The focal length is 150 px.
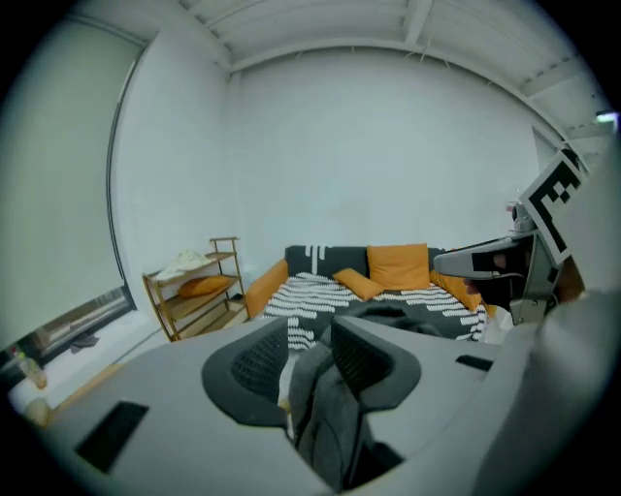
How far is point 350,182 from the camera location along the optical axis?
141.1cm

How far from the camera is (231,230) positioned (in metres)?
1.80

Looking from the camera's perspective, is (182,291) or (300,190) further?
(300,190)

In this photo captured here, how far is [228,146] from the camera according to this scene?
155.0cm

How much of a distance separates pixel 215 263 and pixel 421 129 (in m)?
2.48

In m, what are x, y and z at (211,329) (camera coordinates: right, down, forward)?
(-1.073, 0.885, 1.256)

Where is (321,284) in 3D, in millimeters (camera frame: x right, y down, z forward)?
(94, 369, 1412)

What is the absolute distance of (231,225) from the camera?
178.7 cm

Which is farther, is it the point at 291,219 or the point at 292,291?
the point at 291,219

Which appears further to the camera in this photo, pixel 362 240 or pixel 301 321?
pixel 362 240

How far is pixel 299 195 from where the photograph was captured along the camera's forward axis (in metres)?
1.54

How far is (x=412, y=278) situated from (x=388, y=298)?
0.35 metres

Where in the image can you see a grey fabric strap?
(325, 416)

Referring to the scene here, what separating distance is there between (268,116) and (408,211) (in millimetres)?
1947

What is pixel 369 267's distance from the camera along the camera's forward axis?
1414mm

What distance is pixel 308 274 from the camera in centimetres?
158.4

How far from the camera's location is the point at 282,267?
4.967ft

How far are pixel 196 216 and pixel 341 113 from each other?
1895 mm
